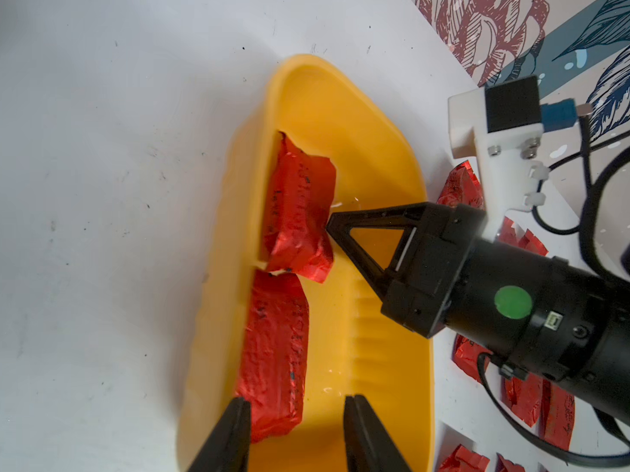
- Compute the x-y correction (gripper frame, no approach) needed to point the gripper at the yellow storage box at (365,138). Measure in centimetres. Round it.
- Move the gripper 5 centimetres to the right and 5 centimetres up.
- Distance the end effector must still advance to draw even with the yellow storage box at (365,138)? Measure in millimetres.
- Roughly 174 millimetres ahead of the tips.
